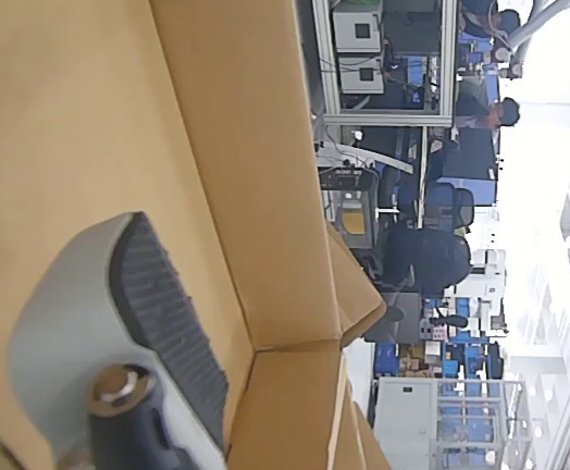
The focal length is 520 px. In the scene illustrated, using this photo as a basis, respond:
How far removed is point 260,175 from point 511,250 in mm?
4961

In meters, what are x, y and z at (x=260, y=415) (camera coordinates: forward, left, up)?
(0.356, 0.016, -0.118)

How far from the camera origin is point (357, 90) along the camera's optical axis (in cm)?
320.1

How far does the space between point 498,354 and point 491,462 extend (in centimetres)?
180.6

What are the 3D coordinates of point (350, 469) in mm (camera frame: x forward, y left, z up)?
(499, -61, -226)

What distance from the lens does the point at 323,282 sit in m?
0.361

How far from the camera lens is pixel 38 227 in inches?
7.75

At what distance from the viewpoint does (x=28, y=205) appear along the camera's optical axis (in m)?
0.192

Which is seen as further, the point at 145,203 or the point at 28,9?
the point at 145,203

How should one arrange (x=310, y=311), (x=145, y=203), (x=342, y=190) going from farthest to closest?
(x=342, y=190), (x=310, y=311), (x=145, y=203)

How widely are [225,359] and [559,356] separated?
5.208 m

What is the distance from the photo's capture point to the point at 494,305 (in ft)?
15.484

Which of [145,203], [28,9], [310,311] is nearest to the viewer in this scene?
[28,9]

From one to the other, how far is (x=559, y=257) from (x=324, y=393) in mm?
4966

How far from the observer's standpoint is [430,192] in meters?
3.630

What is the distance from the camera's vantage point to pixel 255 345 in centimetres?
39.4

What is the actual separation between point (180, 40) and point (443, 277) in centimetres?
373.7

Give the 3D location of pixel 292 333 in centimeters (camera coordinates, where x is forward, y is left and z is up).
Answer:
(38.8, -0.5, -7.1)

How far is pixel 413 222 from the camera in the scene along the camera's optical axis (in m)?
3.611

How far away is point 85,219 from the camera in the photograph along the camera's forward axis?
0.719 ft

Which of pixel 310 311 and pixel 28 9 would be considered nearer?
pixel 28 9

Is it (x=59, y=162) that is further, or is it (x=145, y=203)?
(x=145, y=203)

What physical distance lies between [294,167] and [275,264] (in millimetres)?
72
